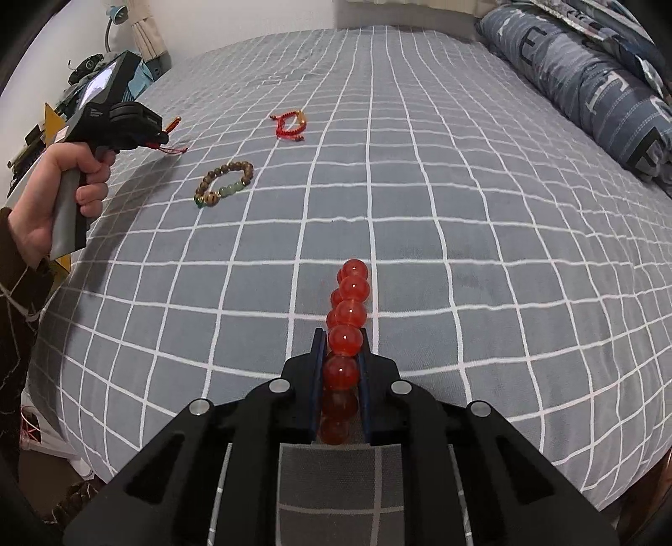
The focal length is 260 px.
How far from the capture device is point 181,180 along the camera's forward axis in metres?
0.237

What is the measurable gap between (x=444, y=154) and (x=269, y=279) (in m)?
0.206

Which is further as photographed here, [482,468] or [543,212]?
[543,212]

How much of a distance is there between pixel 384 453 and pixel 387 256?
0.391ft

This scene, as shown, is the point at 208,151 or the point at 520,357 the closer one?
the point at 520,357

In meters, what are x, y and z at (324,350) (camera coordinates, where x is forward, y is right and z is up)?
(0.101, -0.007, -0.031)

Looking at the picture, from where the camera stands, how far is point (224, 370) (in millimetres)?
134

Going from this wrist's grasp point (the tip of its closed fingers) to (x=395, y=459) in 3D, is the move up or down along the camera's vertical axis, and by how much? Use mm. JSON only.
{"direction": "down", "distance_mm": 54}

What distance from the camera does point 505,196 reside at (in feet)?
0.639

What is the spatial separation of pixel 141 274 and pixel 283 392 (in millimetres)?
193

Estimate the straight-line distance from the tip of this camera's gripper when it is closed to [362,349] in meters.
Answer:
0.030

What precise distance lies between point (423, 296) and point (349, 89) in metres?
0.404

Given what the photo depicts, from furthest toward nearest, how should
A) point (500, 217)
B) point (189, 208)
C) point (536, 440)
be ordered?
point (189, 208)
point (500, 217)
point (536, 440)

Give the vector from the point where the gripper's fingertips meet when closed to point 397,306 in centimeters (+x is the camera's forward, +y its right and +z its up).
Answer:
(2.1, 3.1, 1.7)

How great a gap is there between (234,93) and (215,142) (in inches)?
10.93

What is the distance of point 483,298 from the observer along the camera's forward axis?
0.492 feet

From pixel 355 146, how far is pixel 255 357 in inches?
8.48

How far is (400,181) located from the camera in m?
0.206

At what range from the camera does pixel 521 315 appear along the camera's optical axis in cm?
14.1

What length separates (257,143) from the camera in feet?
0.869

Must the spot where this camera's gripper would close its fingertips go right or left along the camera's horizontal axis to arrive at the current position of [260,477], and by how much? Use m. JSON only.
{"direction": "left", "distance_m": 0.019}

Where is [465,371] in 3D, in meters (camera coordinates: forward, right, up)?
(0.125, 0.068, -0.054)

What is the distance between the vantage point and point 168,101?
0.525 metres

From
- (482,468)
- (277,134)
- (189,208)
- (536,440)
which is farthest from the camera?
(277,134)

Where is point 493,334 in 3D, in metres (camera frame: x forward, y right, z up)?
(0.136, 0.092, -0.037)

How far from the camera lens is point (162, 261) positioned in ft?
0.592

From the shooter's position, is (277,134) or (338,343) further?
(277,134)
